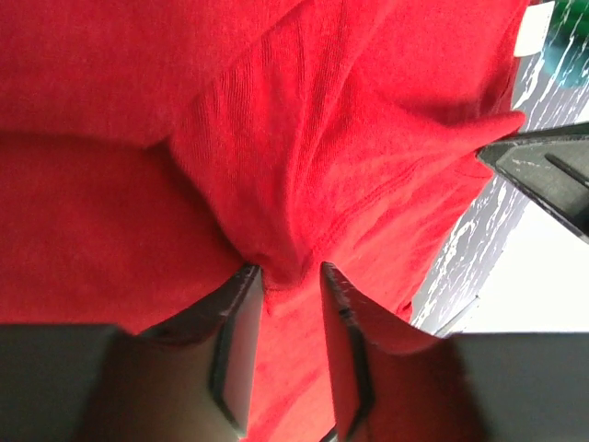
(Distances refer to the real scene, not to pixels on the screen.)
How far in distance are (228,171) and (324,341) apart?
0.531ft

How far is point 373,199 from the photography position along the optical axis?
181mm

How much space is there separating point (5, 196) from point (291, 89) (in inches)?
3.15

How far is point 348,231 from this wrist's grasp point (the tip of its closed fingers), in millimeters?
42

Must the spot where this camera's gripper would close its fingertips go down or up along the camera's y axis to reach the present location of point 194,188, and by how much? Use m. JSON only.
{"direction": "up", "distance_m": 0.030}

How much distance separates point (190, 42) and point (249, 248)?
0.241 ft

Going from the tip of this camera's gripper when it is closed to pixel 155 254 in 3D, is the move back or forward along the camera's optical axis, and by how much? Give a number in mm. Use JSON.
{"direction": "back", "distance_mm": 38}

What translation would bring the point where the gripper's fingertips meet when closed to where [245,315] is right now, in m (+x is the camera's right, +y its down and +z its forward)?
(-0.012, 0.006, -0.050)

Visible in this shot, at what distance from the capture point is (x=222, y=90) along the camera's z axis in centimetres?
9.8

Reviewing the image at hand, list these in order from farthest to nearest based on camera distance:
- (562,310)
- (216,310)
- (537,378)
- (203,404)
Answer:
1. (562,310)
2. (216,310)
3. (203,404)
4. (537,378)

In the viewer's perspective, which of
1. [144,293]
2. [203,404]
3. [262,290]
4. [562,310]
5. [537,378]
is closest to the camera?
[537,378]

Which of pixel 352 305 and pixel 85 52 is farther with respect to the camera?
pixel 352 305

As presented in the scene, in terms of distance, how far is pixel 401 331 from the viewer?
0.259ft

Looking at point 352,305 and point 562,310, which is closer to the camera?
point 352,305

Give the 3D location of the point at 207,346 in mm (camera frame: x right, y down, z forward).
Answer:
(-16, 22, 63)

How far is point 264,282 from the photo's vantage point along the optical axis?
5.95 inches

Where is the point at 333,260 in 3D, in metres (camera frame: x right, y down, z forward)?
(0.019, 0.018, 0.179)

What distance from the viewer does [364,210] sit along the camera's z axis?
0.179 m

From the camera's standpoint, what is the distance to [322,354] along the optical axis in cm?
24.9

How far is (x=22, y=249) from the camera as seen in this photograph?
3.34 inches

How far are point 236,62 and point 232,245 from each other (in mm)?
63

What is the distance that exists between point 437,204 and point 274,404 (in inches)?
6.83

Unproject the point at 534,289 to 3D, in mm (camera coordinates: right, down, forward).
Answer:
(408, 111, 607)

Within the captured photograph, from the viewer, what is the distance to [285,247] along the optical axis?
0.143 m

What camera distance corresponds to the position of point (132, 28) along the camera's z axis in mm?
76

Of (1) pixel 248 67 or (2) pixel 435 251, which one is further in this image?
(2) pixel 435 251
